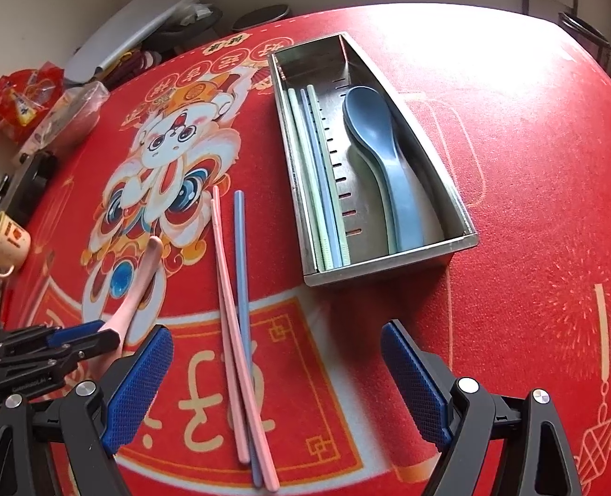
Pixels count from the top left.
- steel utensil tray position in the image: [459, 242]
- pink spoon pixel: [139, 277]
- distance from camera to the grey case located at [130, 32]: 0.656 metres
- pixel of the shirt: No shirt in this image
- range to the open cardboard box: Not found
